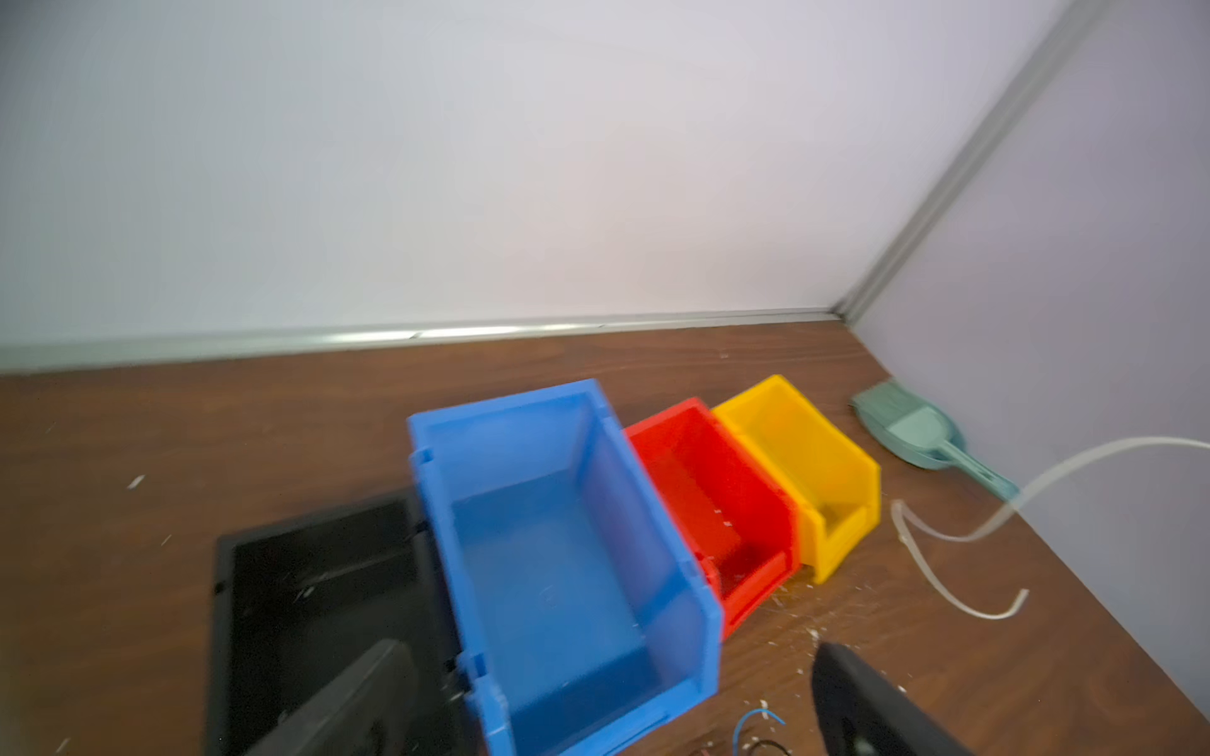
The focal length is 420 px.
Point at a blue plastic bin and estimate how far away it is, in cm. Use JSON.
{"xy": [586, 605], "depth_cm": 36.6}
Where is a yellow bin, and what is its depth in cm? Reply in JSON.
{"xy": [808, 455], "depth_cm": 49.1}
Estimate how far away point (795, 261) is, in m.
0.693
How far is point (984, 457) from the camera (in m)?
0.623
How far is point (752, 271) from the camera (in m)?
0.679
